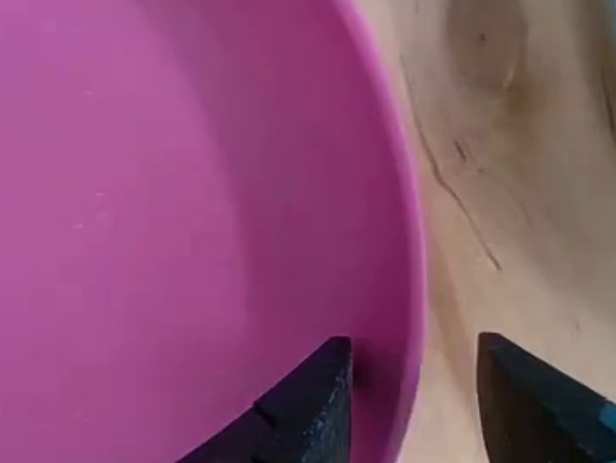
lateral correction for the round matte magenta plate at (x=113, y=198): Left 0.064 m
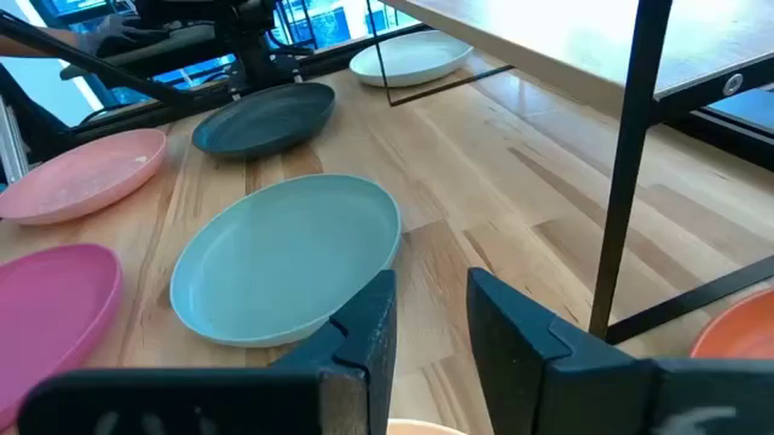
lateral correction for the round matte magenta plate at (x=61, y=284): Left 0.314 m
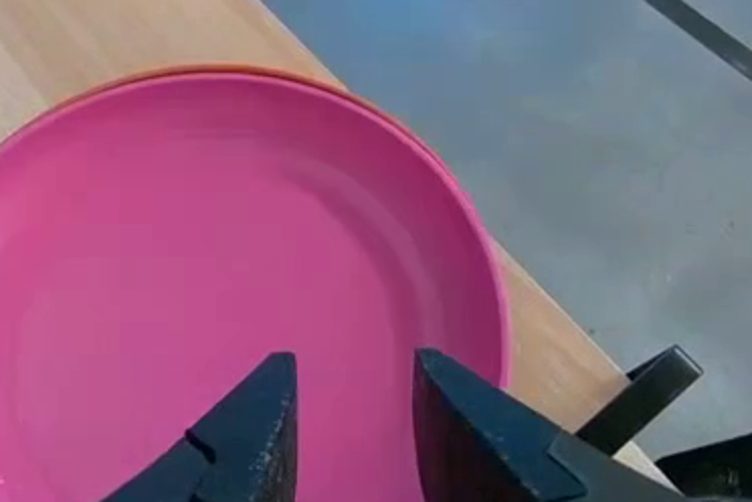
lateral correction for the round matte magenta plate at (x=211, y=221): Left 0.041 m
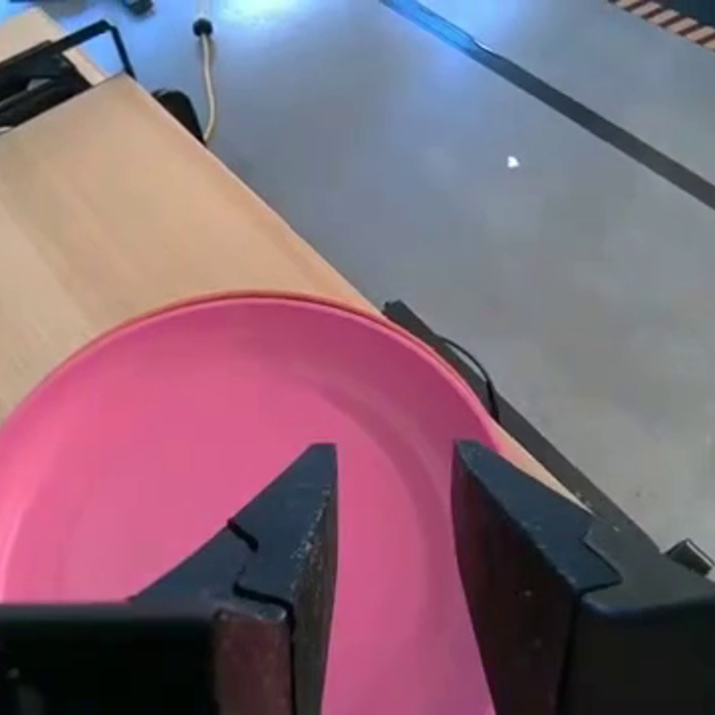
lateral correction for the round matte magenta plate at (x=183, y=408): Left 0.071 m
